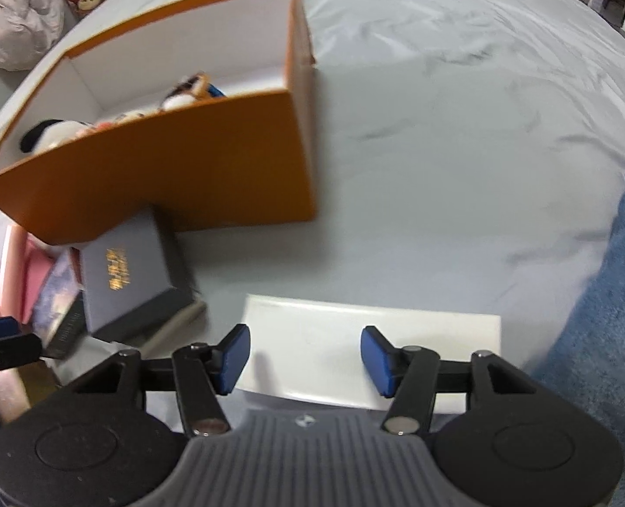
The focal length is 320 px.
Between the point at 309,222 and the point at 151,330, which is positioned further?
the point at 309,222

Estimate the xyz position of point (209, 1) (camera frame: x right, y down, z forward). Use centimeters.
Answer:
(-10.1, -25.2, 24.5)

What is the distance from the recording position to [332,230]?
0.236m

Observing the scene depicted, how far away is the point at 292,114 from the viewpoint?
0.495 feet

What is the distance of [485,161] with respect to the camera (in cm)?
25.0

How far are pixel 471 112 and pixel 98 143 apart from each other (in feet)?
1.038

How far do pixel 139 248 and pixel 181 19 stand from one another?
0.251m

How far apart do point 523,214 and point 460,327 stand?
12.8 cm

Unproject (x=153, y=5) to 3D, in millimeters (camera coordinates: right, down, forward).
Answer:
(-385, -609, 561)

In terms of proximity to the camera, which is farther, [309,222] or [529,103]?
[529,103]

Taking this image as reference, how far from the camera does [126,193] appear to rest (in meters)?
0.200

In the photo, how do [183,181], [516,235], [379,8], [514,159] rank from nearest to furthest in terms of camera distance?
1. [183,181]
2. [516,235]
3. [514,159]
4. [379,8]

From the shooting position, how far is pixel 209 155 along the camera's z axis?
6.89 inches

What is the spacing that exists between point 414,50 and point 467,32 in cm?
12.1

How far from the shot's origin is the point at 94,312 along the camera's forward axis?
0.179 metres

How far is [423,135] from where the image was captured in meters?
0.269

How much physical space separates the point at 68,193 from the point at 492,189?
0.331 meters

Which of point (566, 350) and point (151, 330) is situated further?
point (151, 330)

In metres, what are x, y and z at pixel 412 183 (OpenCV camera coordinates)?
(0.078, -0.055, 0.247)

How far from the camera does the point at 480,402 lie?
6.2 cm

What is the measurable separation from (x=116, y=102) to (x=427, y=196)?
397 millimetres

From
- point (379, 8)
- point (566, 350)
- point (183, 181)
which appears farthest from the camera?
point (379, 8)

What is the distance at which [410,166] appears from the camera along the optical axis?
25.4cm
